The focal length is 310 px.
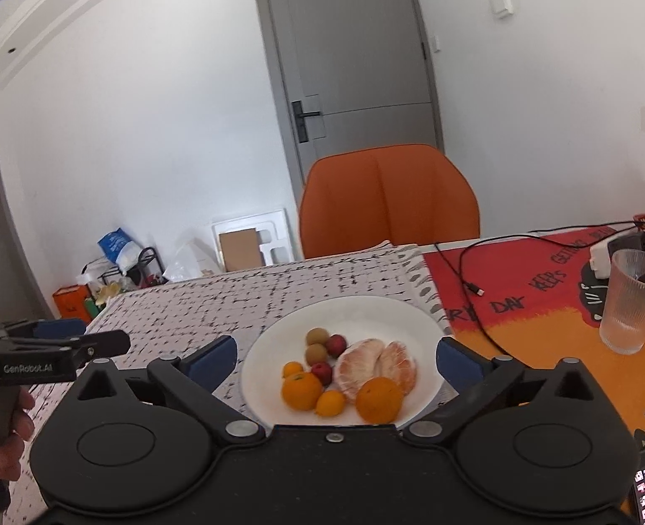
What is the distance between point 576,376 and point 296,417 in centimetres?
24.8

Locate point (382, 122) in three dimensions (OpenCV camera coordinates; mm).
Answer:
(317, -759, 1556)

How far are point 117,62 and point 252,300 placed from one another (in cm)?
200.7

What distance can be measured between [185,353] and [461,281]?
40.1 cm

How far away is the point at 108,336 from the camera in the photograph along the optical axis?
0.18m

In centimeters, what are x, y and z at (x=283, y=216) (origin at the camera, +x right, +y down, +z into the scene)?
(-22.5, -26.5, 177.7)

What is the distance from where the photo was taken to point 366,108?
60.21 inches

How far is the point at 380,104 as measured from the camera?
1.51 meters

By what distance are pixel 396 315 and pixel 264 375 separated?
159mm

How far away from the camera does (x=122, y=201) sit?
5.789 feet

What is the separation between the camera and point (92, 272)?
5.807 ft

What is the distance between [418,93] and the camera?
4.844ft

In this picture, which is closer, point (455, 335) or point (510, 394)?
point (510, 394)

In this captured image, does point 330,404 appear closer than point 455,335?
Yes

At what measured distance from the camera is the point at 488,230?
1.23m

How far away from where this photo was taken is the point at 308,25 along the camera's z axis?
4.367 ft

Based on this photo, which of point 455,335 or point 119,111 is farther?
point 119,111

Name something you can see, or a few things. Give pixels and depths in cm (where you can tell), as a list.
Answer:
- white plate [367,314]: 36.3 cm
- orange chair [389,200]: 82.2 cm
- ribbed glass [629,307]
- black cable [473,288]
